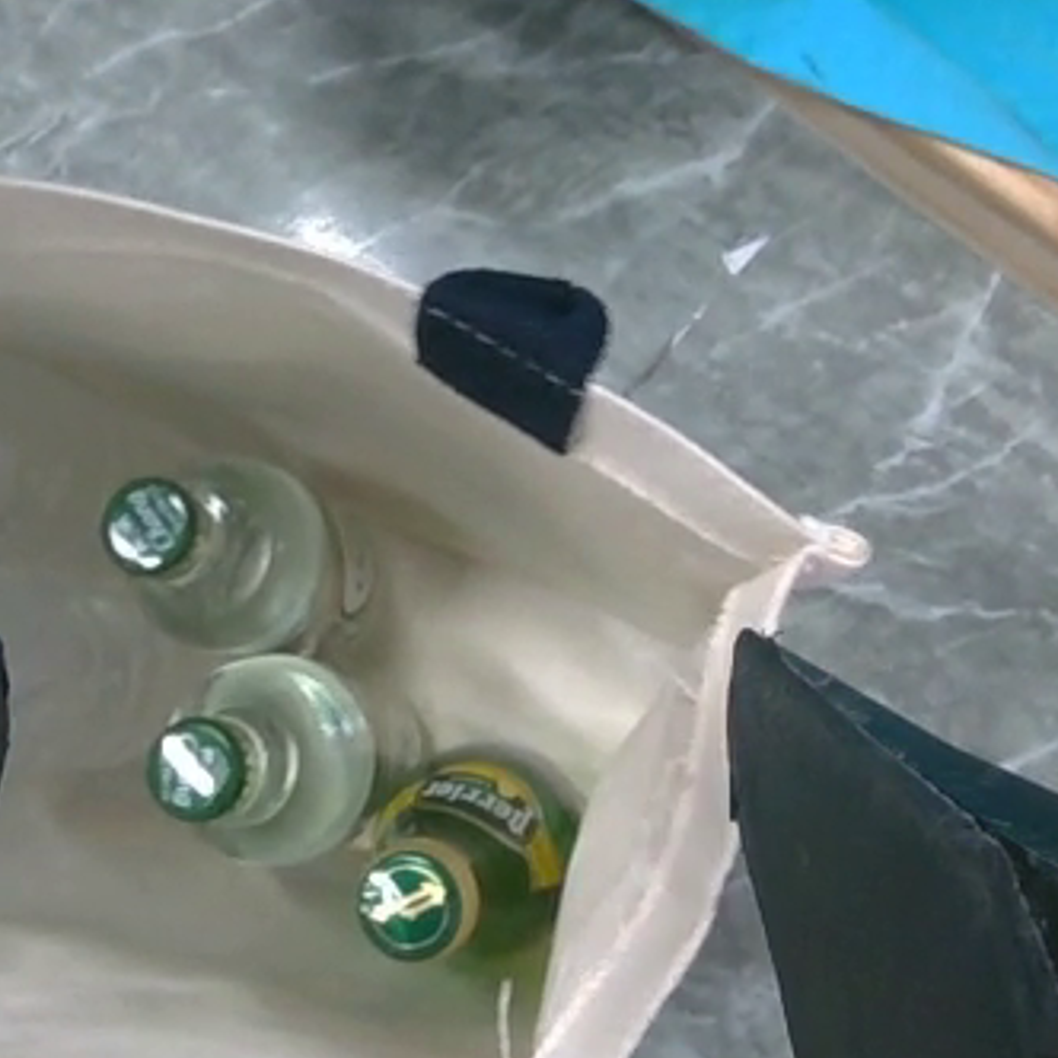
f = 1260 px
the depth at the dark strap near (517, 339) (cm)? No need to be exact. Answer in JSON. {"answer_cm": 24}
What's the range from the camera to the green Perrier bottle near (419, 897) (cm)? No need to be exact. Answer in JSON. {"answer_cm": 29}
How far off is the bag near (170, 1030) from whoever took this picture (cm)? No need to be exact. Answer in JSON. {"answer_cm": 28}
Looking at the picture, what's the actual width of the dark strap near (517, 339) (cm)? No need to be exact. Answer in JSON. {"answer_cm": 4}
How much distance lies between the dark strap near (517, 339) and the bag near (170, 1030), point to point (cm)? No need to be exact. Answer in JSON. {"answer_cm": 17}
